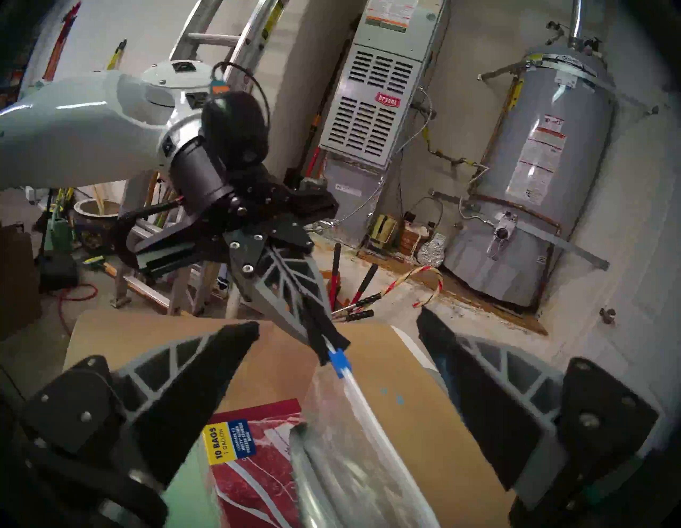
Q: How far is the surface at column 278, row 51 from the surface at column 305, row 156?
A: roughly 26.3 in
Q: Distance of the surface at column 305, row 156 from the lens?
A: Roughly 66.5 in from the viewpoint.
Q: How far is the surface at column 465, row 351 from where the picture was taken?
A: The depth is 3.3 in.
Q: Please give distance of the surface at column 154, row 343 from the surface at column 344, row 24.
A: My estimate is 76.3 in.
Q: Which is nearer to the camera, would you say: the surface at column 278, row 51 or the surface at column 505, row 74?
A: The surface at column 278, row 51 sits closer.
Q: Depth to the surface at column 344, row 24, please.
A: 55.0 in or so.
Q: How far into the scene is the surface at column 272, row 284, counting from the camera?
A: The depth is 6.7 in.
